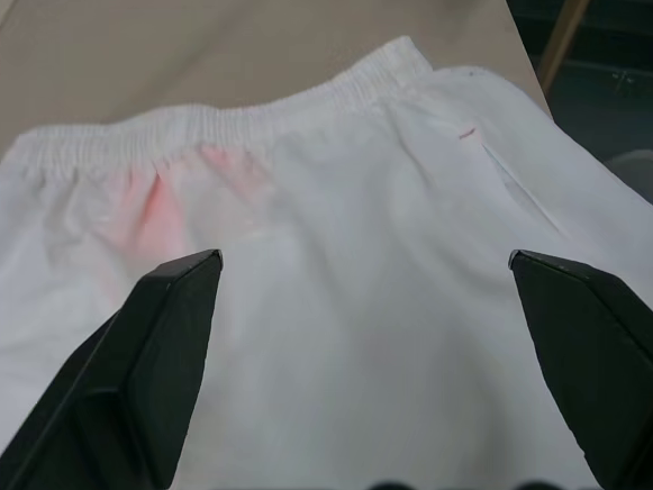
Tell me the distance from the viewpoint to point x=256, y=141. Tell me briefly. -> The depth is 9.4 inches.
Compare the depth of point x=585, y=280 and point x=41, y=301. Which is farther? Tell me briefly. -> That would be point x=41, y=301.
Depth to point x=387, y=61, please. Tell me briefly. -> I'd estimate 10.0 inches.
